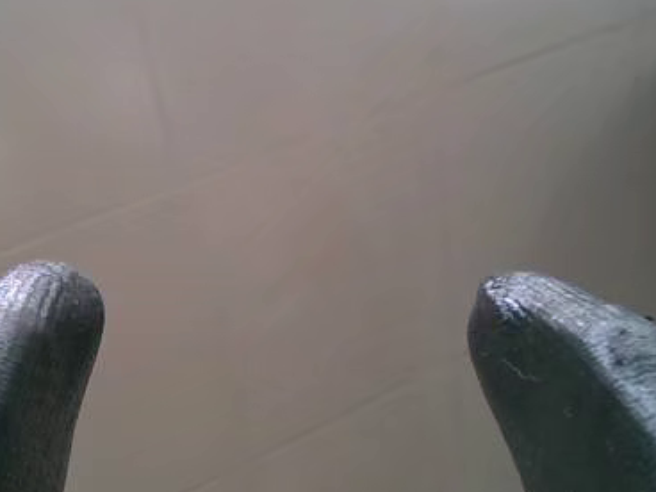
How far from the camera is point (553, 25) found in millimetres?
552

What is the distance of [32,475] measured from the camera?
0.235 feet

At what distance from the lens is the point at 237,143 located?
458 millimetres

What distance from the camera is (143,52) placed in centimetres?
40.2

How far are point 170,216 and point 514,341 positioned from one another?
0.385 meters

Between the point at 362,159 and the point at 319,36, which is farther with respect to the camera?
the point at 362,159

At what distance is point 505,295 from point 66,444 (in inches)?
2.25

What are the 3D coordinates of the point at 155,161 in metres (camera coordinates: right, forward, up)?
(-0.105, 0.434, 0.052)

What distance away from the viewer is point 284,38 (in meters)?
0.445

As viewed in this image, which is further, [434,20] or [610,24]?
[610,24]

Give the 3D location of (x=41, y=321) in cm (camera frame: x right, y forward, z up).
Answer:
(-3.1, 7.6, -0.8)

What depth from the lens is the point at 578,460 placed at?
0.081 metres

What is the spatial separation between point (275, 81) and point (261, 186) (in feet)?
0.230

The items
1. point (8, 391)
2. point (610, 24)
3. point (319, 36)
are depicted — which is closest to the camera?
point (8, 391)

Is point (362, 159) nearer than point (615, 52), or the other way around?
point (362, 159)

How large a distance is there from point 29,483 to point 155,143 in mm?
375

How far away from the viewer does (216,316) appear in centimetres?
50.5

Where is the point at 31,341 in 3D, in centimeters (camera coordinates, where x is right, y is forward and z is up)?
(-3.0, 7.2, -1.0)

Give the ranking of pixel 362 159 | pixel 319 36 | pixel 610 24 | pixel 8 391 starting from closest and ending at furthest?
pixel 8 391
pixel 319 36
pixel 362 159
pixel 610 24

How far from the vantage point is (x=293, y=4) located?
0.438 metres

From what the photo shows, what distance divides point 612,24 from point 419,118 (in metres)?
0.181

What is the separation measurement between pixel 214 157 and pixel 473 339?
1.204ft

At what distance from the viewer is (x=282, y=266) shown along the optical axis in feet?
1.696
